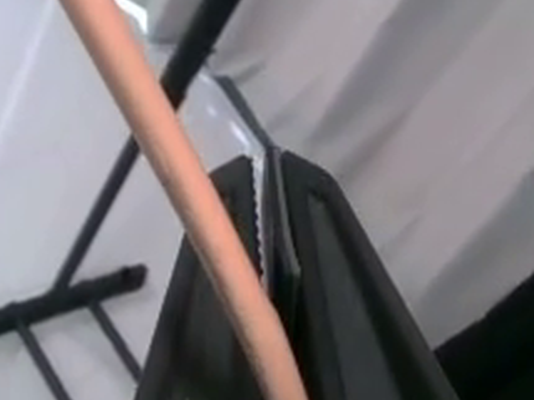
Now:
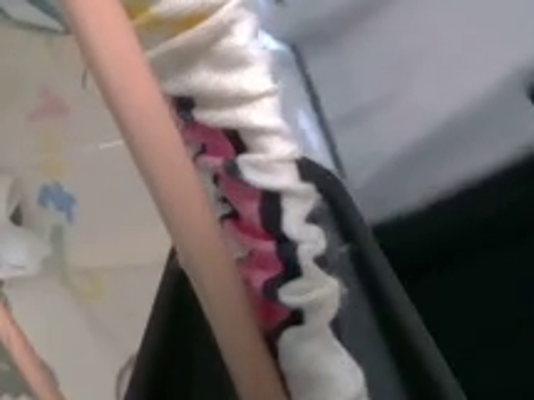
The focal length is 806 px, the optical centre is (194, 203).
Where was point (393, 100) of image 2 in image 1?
[417, 229]
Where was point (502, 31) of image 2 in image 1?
[501, 143]
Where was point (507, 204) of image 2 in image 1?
out of view
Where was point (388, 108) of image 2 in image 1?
[414, 237]
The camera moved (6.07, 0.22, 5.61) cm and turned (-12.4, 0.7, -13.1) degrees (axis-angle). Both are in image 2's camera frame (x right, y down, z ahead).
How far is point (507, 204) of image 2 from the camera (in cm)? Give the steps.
Match in image 1: out of view, so can't triangulate
Estimated depth ≈ 69.5 cm
